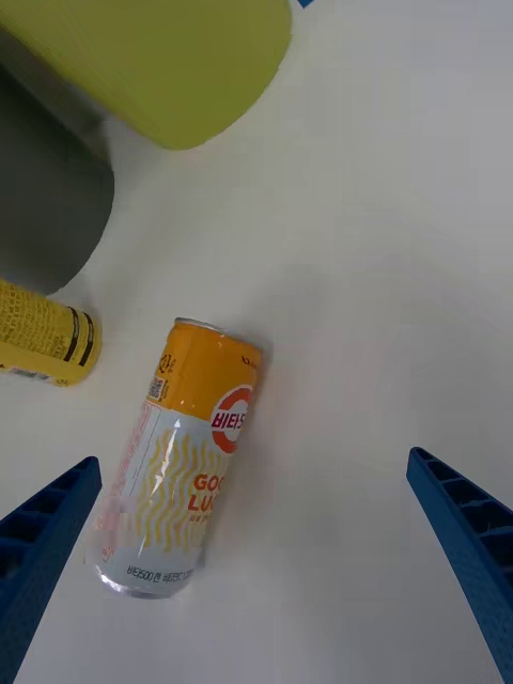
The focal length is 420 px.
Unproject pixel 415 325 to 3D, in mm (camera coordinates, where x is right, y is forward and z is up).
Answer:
(77, 201, 8)

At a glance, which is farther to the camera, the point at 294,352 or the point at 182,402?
the point at 294,352

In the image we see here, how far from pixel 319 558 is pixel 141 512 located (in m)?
0.085

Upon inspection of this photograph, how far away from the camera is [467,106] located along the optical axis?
22.0 cm

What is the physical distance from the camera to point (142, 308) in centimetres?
31.8

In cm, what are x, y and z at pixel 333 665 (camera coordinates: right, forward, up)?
(3.4, 17.7, -13.8)

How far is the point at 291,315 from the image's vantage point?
0.242 m

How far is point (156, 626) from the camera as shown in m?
0.230

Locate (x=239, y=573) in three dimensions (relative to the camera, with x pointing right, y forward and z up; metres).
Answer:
(-0.008, 0.213, -0.118)

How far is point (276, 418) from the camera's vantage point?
227 millimetres

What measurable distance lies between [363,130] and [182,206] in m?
0.146

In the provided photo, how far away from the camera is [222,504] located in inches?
9.05

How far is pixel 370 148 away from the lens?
0.246 m

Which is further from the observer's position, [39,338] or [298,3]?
[298,3]

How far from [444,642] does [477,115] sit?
0.798 ft

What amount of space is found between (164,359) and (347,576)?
0.133 m

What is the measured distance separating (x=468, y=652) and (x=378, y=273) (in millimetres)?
166

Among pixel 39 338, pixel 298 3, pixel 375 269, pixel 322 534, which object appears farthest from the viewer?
pixel 298 3

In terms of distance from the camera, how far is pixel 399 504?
0.182 m

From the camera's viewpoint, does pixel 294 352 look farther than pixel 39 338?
No

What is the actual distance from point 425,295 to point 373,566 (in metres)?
0.126

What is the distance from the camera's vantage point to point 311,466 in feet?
0.685

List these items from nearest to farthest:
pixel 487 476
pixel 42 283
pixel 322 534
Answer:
pixel 487 476 → pixel 322 534 → pixel 42 283
